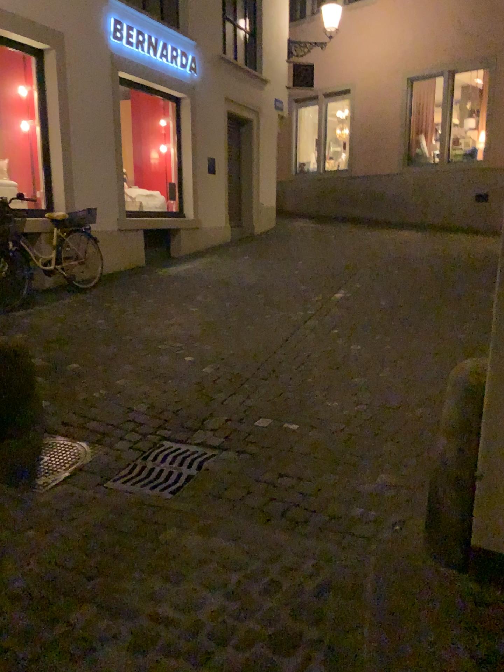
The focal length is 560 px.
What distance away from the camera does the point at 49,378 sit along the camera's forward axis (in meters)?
3.88

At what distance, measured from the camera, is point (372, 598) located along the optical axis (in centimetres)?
176

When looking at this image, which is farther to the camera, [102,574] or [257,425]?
[257,425]

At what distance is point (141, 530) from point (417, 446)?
1.39 metres

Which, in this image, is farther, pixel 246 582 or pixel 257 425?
pixel 257 425

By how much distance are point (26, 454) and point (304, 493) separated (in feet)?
4.98

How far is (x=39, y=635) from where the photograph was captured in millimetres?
1712

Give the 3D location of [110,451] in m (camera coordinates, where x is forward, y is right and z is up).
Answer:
(2.97, -0.75, -0.66)

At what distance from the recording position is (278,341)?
462cm

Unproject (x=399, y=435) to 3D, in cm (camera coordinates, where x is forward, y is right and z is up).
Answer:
(290, 77, -56)

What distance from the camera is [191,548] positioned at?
211 cm

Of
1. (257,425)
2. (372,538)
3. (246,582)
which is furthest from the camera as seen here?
(257,425)

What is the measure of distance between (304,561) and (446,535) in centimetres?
51

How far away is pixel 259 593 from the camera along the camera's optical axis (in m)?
1.85

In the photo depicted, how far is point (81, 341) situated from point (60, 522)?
244 centimetres

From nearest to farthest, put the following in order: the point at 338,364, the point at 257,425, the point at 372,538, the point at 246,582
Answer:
the point at 246,582
the point at 372,538
the point at 257,425
the point at 338,364

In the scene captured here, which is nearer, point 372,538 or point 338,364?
point 372,538

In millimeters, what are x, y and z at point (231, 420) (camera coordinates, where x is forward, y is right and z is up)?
(3270, -117, -536)

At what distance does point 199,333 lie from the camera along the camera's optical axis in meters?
4.85

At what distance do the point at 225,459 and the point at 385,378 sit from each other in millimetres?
1377

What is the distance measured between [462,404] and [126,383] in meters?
2.52

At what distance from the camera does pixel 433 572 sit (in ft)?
6.05

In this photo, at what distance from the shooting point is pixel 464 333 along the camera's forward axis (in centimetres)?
443
